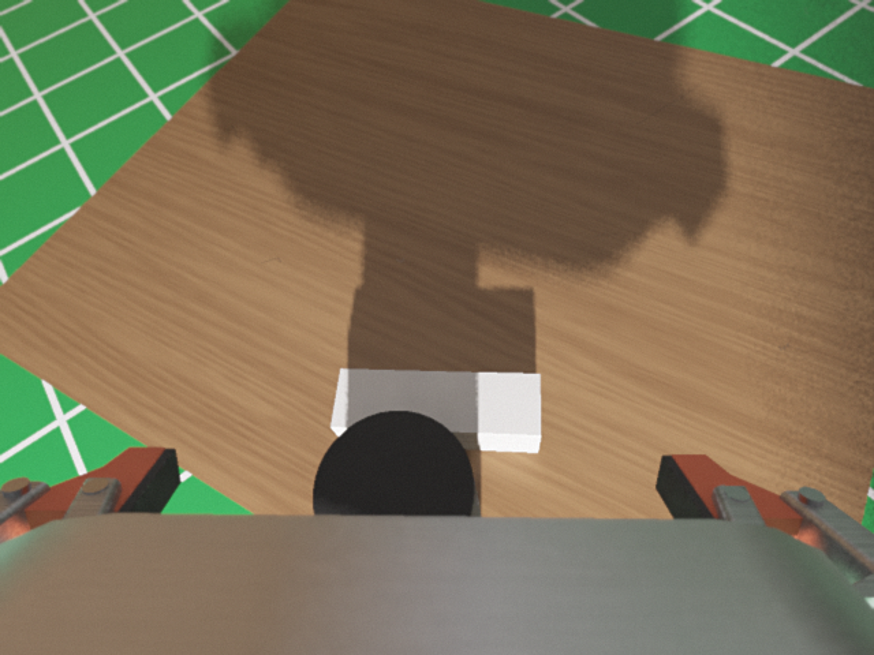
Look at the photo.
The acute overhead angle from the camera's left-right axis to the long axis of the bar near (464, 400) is 4°.
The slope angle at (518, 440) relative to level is 89°.
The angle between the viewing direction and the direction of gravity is 29°.
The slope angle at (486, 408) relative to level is 0°.
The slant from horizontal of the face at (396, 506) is 0°.
